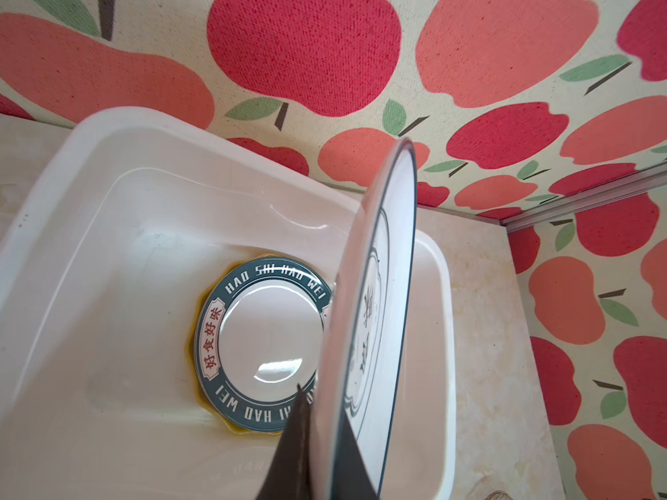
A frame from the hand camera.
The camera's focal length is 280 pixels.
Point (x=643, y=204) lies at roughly 0.601 m from the camera.
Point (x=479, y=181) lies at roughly 0.569 m from the camera.
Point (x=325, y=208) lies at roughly 0.255 m from the camera.
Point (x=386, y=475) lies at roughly 0.261 m from the camera.
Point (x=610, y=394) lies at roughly 0.626 m from the camera.
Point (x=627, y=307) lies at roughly 0.611 m from the camera.
